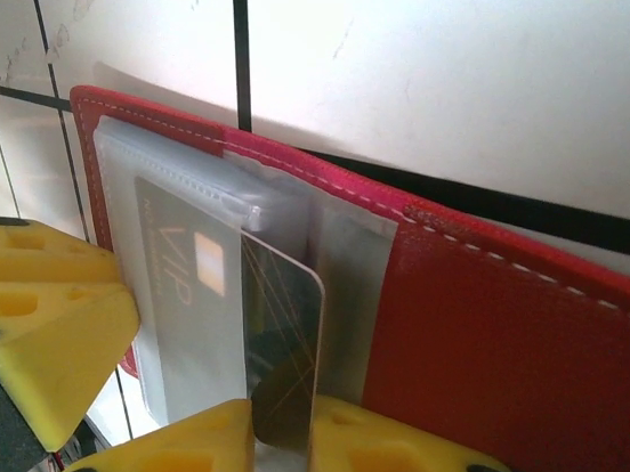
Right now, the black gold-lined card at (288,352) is 24 mm from the gripper tips.
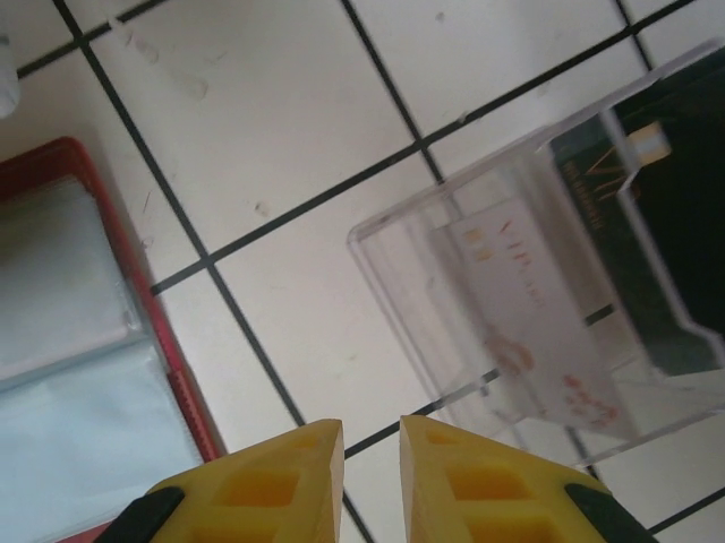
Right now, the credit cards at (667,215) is 115 mm from the gripper tips.
